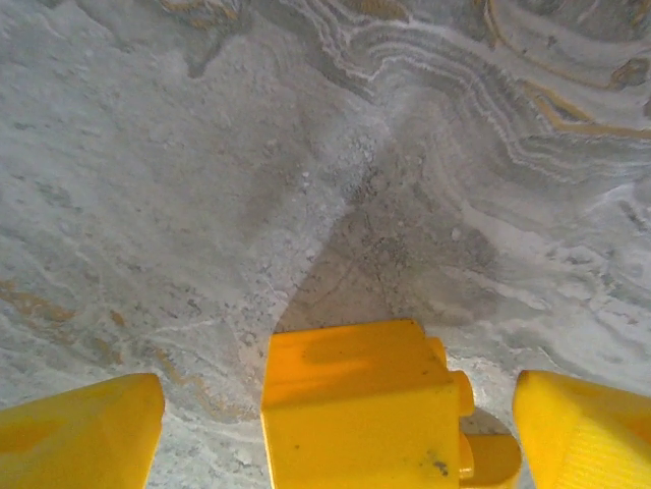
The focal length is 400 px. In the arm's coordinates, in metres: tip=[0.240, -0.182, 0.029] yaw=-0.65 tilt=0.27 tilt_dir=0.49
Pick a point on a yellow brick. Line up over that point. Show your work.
Yellow brick: pixel (356, 408)
Spot straight below the gripper: (335, 395)
Gap right in the picture ≈ 0.002 m
Gap up in the picture ≈ 0.007 m, after correcting for the viewing angle (in raw pixels, the point is below the landing spot)
Picture right, in the arm's axes = (cos(yaw), sin(yaw)) = (cos(-0.65), sin(-0.65)) = (0.796, -0.605)
Picture up, in the arm's axes = (-sin(yaw), cos(yaw)) = (0.605, 0.796)
Move = gap right × picture right + gap up × picture up = 0.002 × (0.796, -0.605) + 0.007 × (0.605, 0.796) = (0.006, 0.004) m
Goal = tip + move = (0.240, -0.182) + (0.006, 0.004) = (0.246, -0.178) m
Distance to move = √(0.006² + 0.004²) = 0.007 m
Lined up before the move (within 0.02 m)? 0.007 < 0.02, so yes
